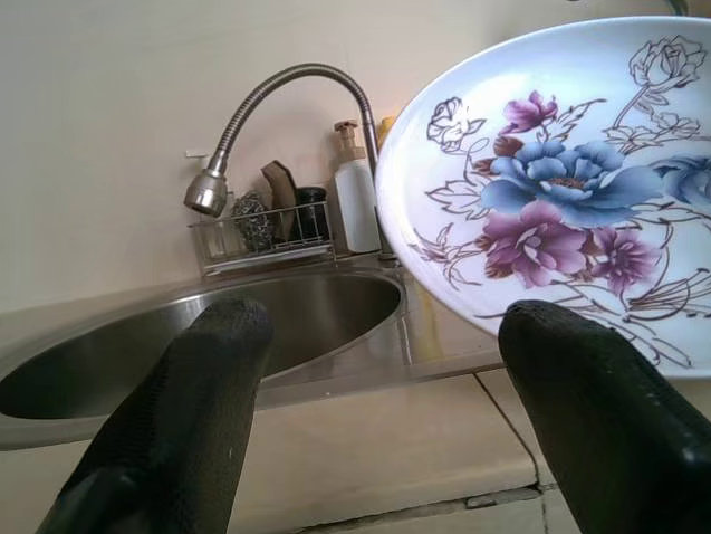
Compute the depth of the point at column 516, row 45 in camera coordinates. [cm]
The camera is 23.8 cm from the point at column 516, row 45.
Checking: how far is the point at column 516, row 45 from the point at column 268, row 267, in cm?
roughly 50.3 cm
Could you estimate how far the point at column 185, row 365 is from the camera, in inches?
2.8 in.
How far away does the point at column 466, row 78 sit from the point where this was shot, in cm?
That's 24.5 cm.
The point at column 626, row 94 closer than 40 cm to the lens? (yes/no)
yes
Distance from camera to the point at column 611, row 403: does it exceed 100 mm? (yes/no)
no
